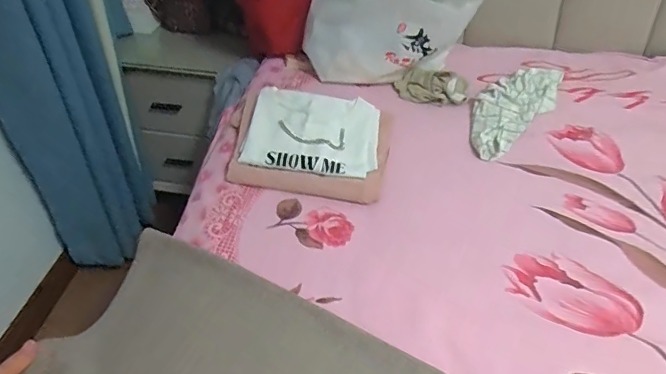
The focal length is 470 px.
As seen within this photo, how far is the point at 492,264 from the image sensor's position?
2.312 ft

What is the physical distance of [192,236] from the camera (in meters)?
0.718

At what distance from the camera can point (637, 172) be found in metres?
0.838

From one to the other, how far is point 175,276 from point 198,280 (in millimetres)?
31

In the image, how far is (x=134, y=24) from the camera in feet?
3.493

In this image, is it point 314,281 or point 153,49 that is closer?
point 314,281

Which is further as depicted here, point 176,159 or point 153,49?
point 176,159

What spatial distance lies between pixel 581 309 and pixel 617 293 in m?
0.060

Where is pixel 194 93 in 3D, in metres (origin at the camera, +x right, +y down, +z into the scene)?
(-0.365, -0.247, 1.245)

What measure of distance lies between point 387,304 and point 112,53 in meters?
0.808

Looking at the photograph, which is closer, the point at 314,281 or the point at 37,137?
the point at 314,281

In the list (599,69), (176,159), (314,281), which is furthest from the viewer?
(176,159)

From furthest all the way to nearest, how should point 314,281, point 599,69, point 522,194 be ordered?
1. point 599,69
2. point 522,194
3. point 314,281

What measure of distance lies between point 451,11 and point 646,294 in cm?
57.1

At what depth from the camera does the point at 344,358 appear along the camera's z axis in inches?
22.69

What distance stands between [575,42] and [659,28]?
7.00 inches

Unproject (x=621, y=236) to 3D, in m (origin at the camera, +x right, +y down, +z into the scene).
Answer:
(0.453, 0.078, 0.739)

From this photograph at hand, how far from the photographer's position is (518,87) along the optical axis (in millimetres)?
975

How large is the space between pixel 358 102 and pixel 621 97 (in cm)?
56.7

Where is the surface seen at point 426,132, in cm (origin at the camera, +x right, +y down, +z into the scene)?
(17.5, -10.1, 88.4)

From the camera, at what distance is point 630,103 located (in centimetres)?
96.6

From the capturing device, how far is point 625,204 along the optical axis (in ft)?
2.571

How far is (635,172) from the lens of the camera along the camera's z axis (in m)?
0.839
